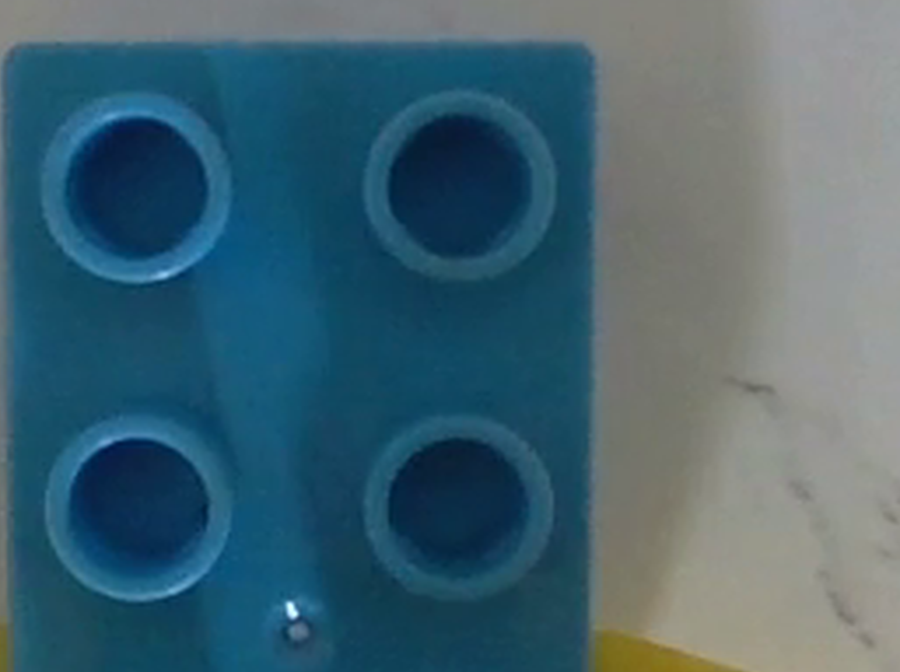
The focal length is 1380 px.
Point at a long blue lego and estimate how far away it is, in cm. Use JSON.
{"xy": [299, 264], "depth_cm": 7.1}
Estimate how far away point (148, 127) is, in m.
0.071
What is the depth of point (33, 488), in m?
0.073
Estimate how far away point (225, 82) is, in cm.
7.1
